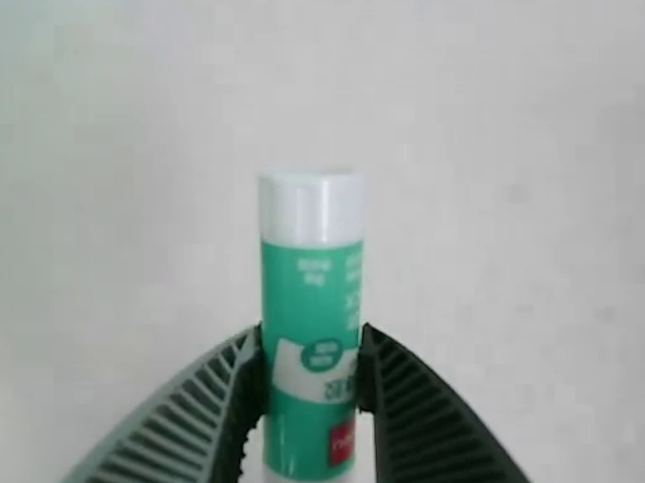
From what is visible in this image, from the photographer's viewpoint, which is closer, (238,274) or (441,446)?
(441,446)

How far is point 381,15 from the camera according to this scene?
0.24 metres

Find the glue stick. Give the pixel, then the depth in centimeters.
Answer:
[309,319], 11.3 centimeters

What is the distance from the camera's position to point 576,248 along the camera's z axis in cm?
23.2

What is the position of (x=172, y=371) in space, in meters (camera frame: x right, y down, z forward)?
(-0.073, 0.063, 0.273)

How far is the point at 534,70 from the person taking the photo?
228 mm

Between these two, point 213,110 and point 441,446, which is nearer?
point 441,446

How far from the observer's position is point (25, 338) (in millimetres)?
285

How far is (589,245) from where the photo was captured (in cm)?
23.1

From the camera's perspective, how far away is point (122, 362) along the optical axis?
0.28 m

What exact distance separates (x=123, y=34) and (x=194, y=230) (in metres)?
0.09

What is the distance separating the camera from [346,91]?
0.24 metres

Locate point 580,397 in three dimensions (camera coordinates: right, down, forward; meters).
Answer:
(0.108, 0.065, 0.238)

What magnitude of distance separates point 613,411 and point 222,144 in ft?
0.66

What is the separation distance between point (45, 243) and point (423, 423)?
23.7cm

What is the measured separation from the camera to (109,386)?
0.28 metres

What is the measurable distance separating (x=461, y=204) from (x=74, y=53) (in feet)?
0.62
